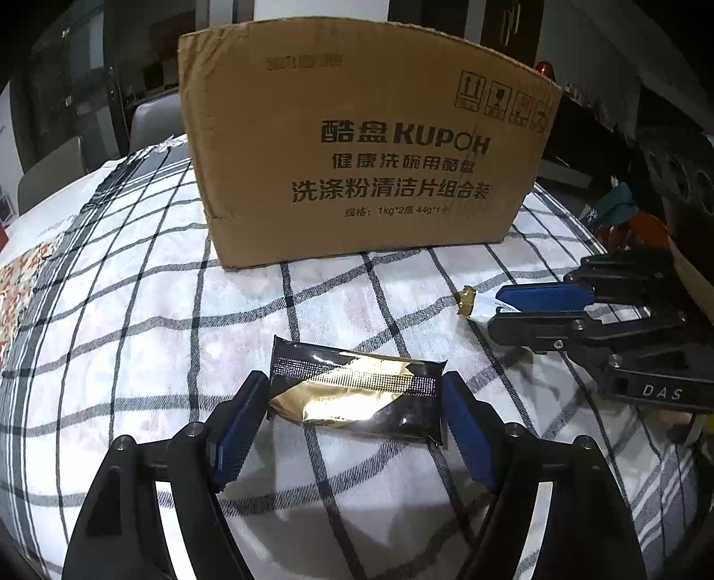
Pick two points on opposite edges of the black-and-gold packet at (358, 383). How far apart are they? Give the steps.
Real size: about 3.5 cm
Edge pixels: (351, 431), (363, 353)
Size in the image = sqrt((363 - 351)^2 + (431 - 353)^2) = 79 px
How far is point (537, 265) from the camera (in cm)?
20.6
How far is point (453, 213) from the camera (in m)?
0.177
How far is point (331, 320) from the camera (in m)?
0.155
